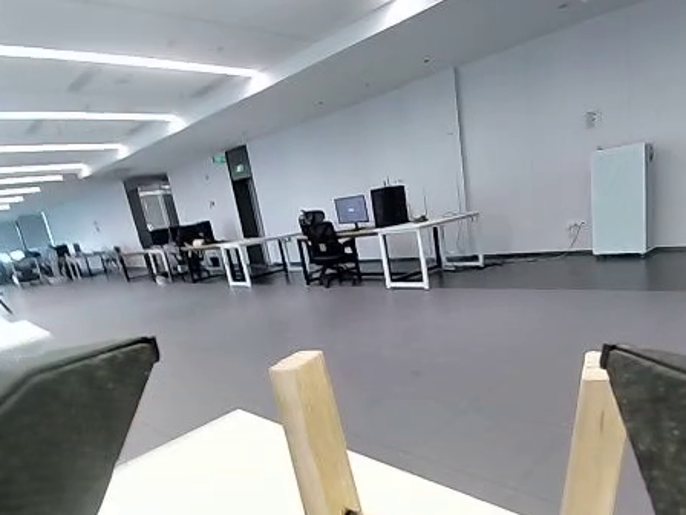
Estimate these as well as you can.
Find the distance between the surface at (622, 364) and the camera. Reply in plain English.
In camera coordinates, the surface at (622, 364) has a depth of 81 mm.
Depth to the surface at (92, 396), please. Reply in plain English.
Measured from the camera, the surface at (92, 396) is 79 mm away.
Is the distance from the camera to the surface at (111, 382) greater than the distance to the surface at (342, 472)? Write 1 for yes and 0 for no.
0
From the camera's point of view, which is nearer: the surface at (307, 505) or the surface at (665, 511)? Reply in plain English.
Comparing the surface at (307, 505) and the surface at (665, 511), the smaller distance from the camera belongs to the surface at (665, 511).
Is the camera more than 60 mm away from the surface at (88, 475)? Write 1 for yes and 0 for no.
1
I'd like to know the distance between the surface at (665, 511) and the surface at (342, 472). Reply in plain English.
The surface at (342, 472) lies at a distance from the surface at (665, 511) of about 134 mm.
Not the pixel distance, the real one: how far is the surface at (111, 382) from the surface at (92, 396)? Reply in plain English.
The distance separating the surface at (111, 382) and the surface at (92, 396) is roughly 5 mm.
